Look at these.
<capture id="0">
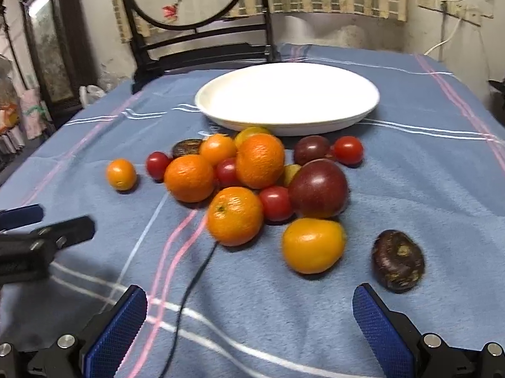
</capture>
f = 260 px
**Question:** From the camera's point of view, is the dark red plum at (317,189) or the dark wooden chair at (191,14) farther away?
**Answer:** the dark wooden chair

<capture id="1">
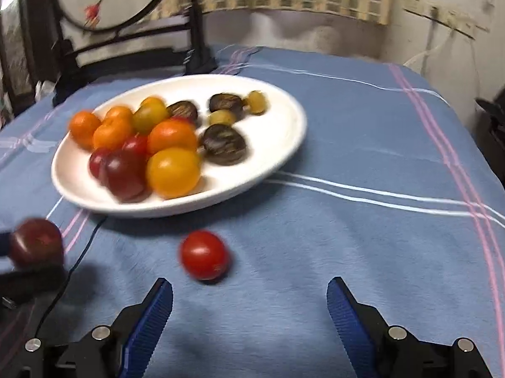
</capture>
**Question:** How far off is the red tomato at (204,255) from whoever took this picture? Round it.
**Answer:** 14 cm

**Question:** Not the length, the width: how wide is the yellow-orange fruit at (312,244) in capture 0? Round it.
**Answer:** 4 cm

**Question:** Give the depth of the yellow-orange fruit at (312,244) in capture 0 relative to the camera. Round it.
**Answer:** 15 cm

